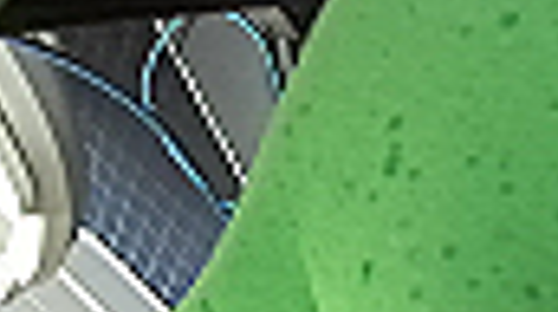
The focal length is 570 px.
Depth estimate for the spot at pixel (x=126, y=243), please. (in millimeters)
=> 1220
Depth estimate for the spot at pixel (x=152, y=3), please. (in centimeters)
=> 14.8
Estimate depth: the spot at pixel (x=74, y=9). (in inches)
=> 5.1
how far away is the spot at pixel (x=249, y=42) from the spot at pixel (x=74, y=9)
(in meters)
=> 0.372
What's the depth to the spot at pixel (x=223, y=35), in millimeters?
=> 510
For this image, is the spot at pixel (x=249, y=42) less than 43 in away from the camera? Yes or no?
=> Yes
